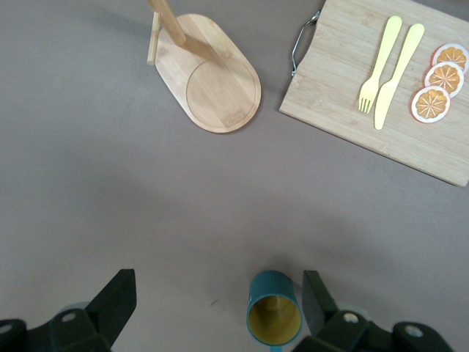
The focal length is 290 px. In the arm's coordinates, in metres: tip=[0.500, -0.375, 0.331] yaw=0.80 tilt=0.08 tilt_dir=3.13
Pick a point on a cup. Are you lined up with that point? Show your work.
Cup: at (275, 317)
Spot straight below the gripper: (242, 208)
Offset right in the picture ≈ 0.053 m
Offset up in the picture ≈ -0.175 m
Picture right, in the arm's axes = (cos(yaw), sin(yaw)) = (cos(0.80), sin(0.80)) = (0.697, 0.717)
Picture up, in the arm's axes = (-sin(yaw), cos(yaw)) = (-0.717, 0.697)
Move = offset right × picture right + offset up × picture up = 0.053 × (0.697, 0.717) + (-0.175) × (-0.717, 0.697) = (0.162, -0.084) m
Target = tip + move = (0.500, -0.375) + (0.162, -0.084) = (0.662, -0.459) m
Distance to move = √(0.162² + (-0.084)²) = 0.182 m
Lined up (within 0.02 m)? 0.182 ≥ 0.02, so no
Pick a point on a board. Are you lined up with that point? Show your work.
Board: at (345, 81)
Spot straight below the gripper: (242, 208)
Offset right in the picture ≈ 0.175 m
Offset up in the picture ≈ 0.209 m
Picture right, in the arm's axes = (cos(yaw), sin(yaw)) = (cos(0.80), sin(0.80)) = (0.697, 0.717)
Picture up, in the arm's axes = (-sin(yaw), cos(yaw)) = (-0.717, 0.697)
Move = offset right × picture right + offset up × picture up = 0.175 × (0.697, 0.717) + 0.209 × (-0.717, 0.697) = (-0.028, 0.271) m
Target = tip + move = (0.500, -0.375) + (-0.028, 0.271) = (0.472, -0.104) m
Distance to move = √((-0.028)² + 0.271²) = 0.272 m
Lined up (within 0.02 m)? 0.272 ≥ 0.02, so no
